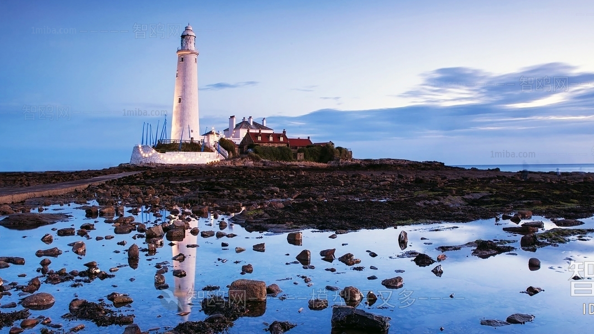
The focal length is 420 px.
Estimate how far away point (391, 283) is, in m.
7.59
